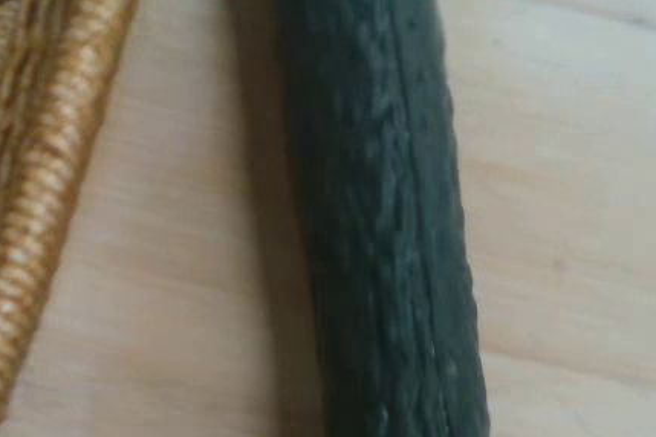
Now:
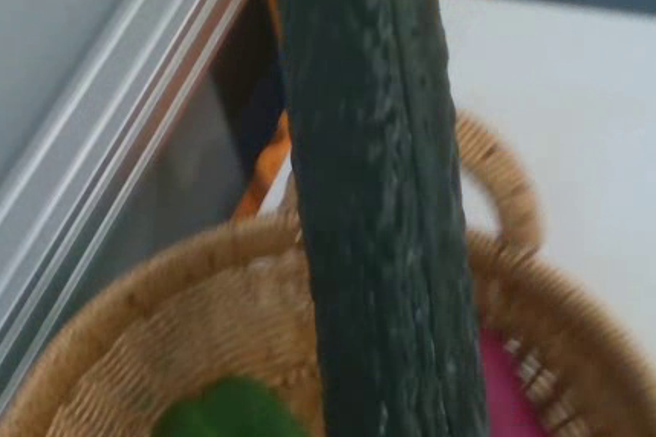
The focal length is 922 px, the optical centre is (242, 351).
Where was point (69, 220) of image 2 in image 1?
out of view
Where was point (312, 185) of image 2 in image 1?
moved
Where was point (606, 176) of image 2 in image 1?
out of view
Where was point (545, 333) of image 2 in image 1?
out of view
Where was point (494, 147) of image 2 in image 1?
out of view
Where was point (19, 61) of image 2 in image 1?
out of view
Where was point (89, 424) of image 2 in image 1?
out of view
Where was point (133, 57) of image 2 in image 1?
out of view
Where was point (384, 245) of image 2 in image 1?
moved
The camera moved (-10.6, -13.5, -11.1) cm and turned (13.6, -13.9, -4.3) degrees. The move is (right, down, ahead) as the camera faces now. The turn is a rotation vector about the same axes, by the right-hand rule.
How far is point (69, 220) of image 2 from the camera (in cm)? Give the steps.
Same point in image 1: out of view, so can't triangulate
Depth by eye ≈ 54.7 cm
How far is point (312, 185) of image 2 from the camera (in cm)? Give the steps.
Same point in image 1: it moved, so can't triangulate
Depth by eye ≈ 15.0 cm
